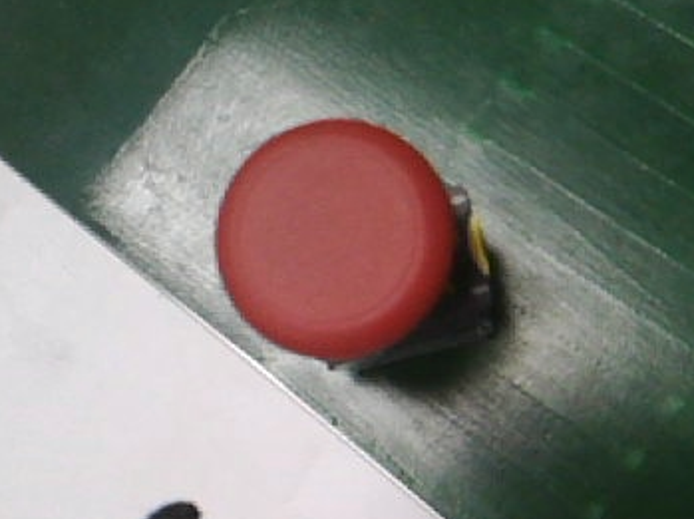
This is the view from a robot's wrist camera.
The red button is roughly 3.5 centimeters across.
